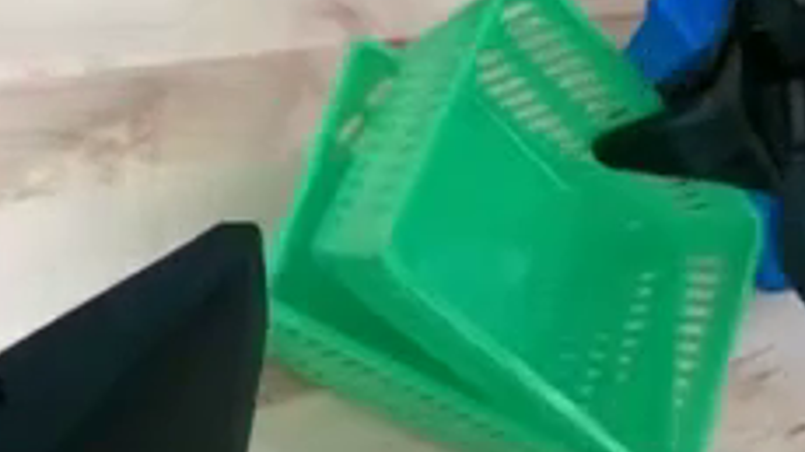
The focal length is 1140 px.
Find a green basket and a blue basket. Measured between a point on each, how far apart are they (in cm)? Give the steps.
Green basket: at (537, 271), depth ≈ 41.7 cm
Blue basket: at (684, 12), depth ≈ 48.6 cm
Offset in the image plane ≈ 12.0 cm
Depth offset = 48.6 − 41.7 = 6.9 cm
Distance = √(offset in the image plane² + depth offset²) = √(12.0² + 6.9²) = 13.8 cm
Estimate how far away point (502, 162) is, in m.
0.41
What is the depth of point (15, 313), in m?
0.35
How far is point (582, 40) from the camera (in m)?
0.38
